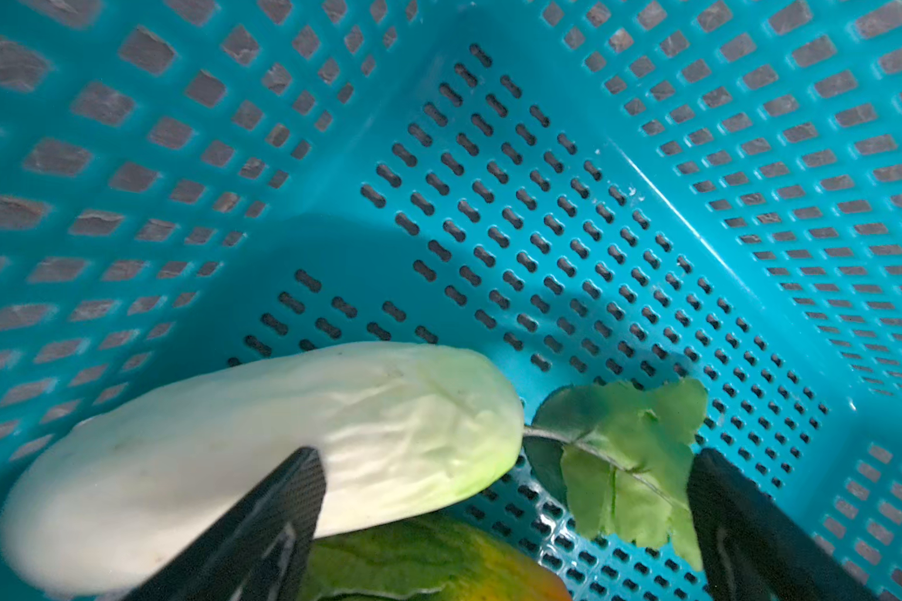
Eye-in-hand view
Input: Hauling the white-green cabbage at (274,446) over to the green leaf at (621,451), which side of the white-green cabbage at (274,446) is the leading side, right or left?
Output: Right.
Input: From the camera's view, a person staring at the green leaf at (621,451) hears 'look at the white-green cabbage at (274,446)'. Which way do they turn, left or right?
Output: Left.
